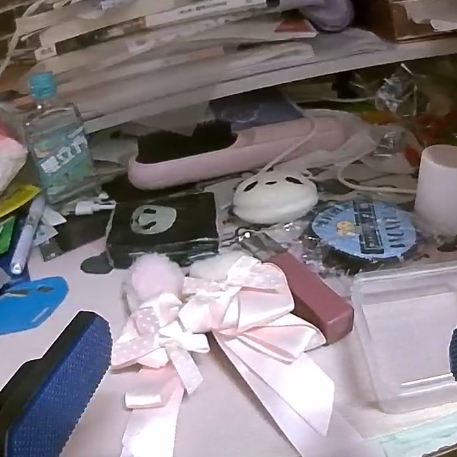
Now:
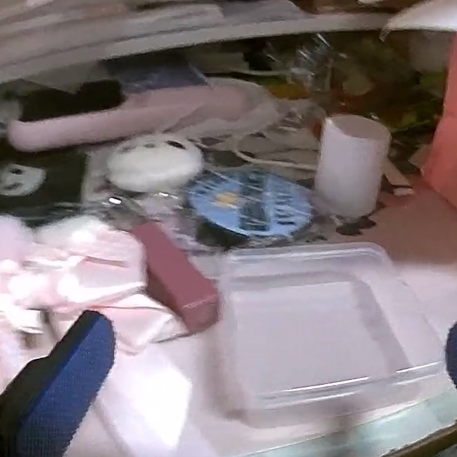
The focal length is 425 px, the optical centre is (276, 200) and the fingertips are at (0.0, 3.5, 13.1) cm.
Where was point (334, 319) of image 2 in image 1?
[444, 323]
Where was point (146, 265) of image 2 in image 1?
[290, 290]
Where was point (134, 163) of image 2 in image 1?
[259, 199]
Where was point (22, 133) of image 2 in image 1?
[143, 174]
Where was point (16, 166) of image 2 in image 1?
[148, 206]
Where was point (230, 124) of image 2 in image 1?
[331, 153]
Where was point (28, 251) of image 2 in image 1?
[185, 285]
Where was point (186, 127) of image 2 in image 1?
[293, 159]
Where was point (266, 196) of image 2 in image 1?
[378, 223]
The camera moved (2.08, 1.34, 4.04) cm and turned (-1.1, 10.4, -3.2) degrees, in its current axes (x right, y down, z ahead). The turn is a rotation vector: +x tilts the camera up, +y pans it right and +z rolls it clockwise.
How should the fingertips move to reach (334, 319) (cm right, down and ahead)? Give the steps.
Match in image 1: (444, 323)
Lens distortion: too large to triangulate
Depth by eye ~ 18.2 cm
Right of the camera ~ 2.6 cm
Down from the camera ~ 5.3 cm
Offset = (right, down, depth) - fingertips = (2.6, 5.3, 18.2) - (0.0, 3.5, 13.1) = (2.6, 1.8, 5.1) cm
Is that point where the fingertips would close? no
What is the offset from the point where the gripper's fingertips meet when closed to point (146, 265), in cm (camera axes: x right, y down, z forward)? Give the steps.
Match in image 1: (290, 290)
Lens distortion: too large to triangulate
Depth by eye ~ 17.5 cm
Right of the camera ~ -5.6 cm
Down from the camera ~ 2.8 cm
Offset = (right, down, depth) - fingertips = (-5.6, 2.8, 17.5) - (0.0, 3.5, 13.1) = (-5.6, -0.7, 4.4) cm
Is that point where the fingertips would close? no
